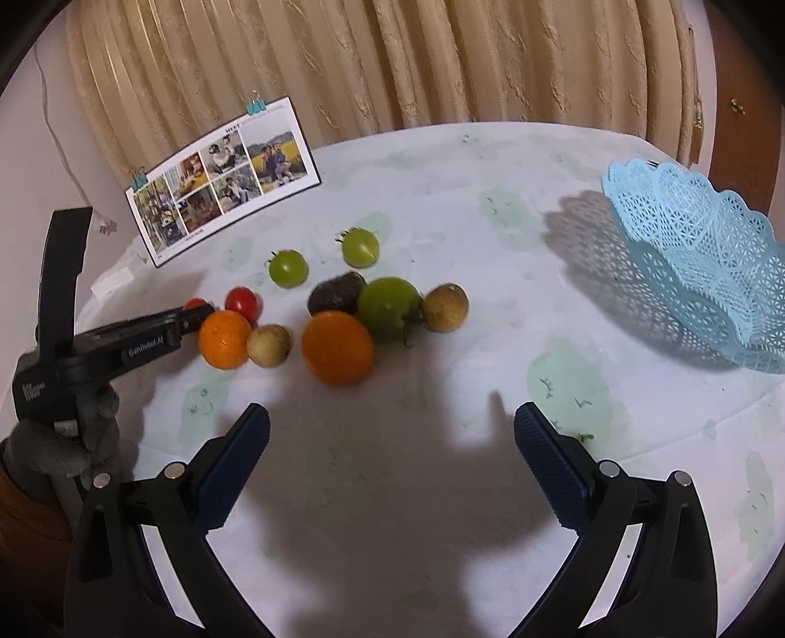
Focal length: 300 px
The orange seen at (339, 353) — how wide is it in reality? About 0.037m
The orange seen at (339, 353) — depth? About 0.146m
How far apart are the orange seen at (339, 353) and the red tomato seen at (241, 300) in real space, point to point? About 0.104m
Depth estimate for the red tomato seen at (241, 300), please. About 0.200m
